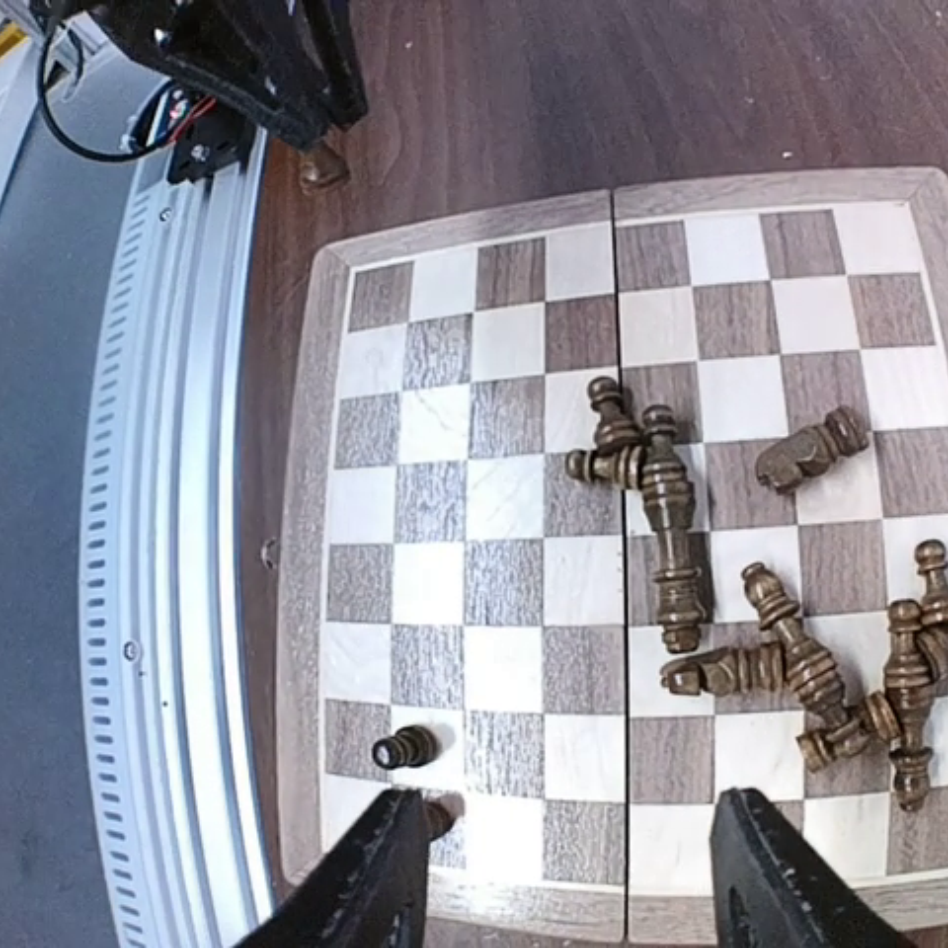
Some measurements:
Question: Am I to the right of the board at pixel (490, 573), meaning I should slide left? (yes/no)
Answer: Yes

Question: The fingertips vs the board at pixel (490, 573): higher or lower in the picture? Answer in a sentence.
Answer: In the picture, the fingertips appear lower than the board at pixel (490, 573).

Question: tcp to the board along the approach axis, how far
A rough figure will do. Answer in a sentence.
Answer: The gripper's remaining advance to be level with the board is 14 cm.

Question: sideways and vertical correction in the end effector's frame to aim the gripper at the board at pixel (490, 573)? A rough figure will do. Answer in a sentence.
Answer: It's 3 cm to the left and 4 cm down in the gripper's frame.

